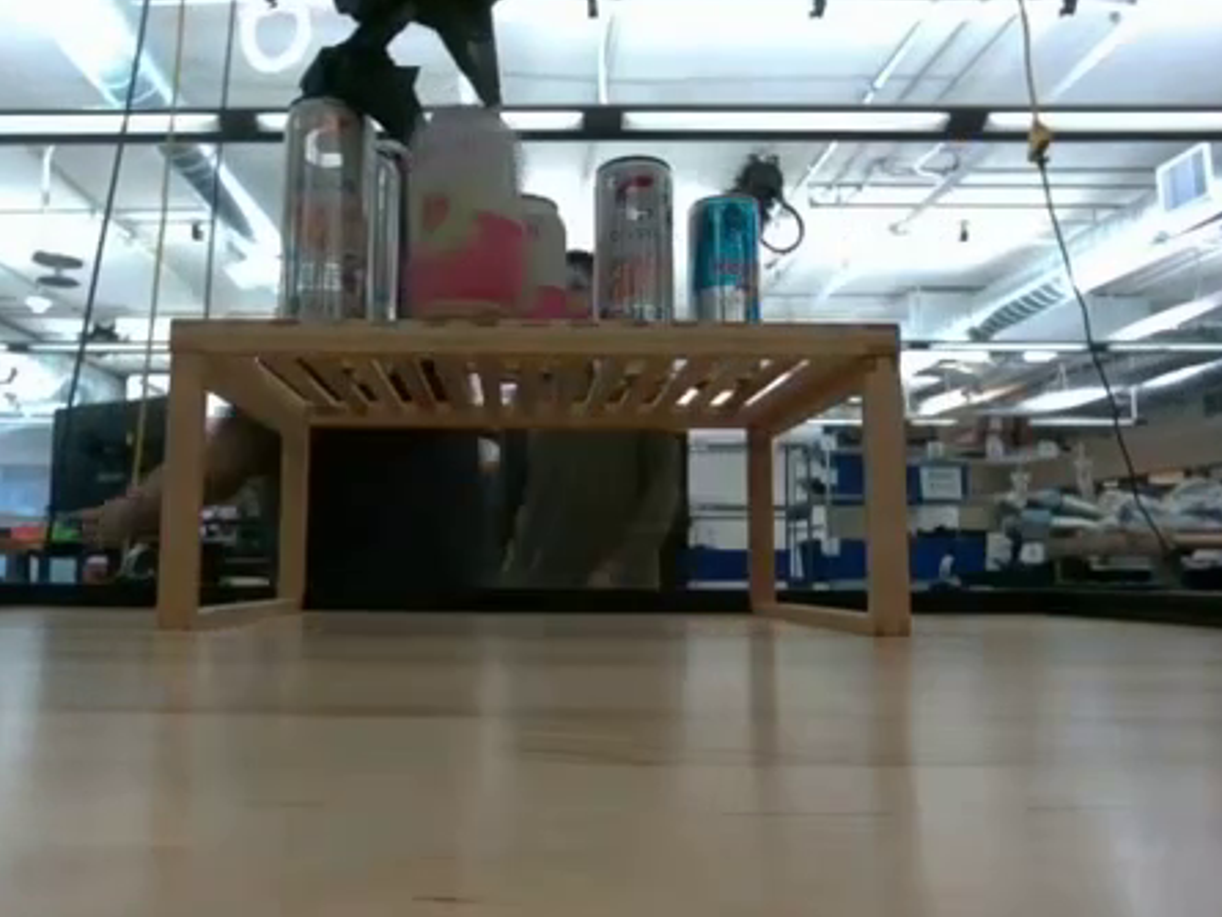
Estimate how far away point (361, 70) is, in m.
0.552
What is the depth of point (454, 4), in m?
0.481
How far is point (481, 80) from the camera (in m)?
0.494
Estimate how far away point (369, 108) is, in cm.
54.5
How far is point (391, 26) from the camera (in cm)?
53.4
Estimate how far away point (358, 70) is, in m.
0.551
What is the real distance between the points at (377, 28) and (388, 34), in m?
0.008
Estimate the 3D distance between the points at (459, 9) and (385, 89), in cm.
8.2
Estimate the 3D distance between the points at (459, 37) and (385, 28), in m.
0.079
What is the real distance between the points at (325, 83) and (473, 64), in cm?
11.6
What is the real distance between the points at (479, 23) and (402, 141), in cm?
8.5
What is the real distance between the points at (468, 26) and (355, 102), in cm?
9.4
